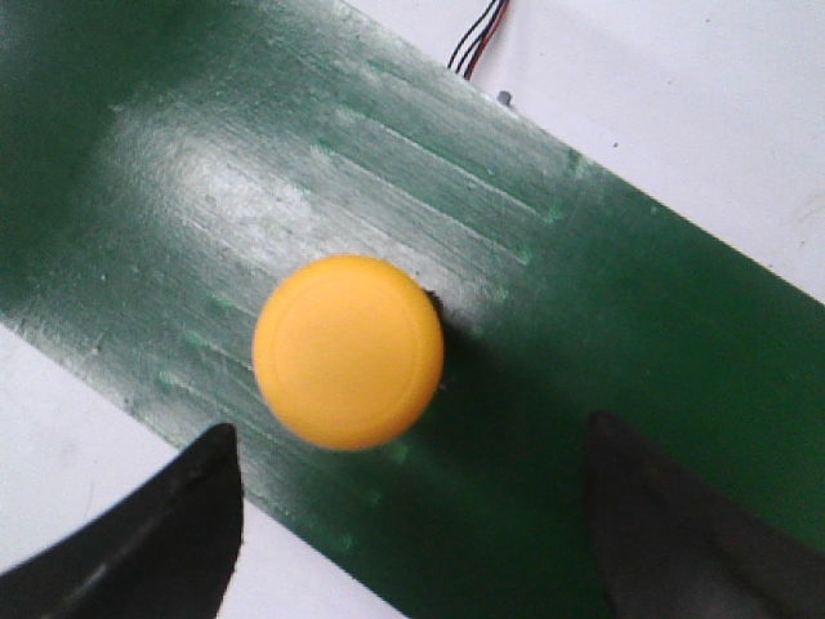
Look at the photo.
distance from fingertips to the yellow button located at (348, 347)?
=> 2.7 cm
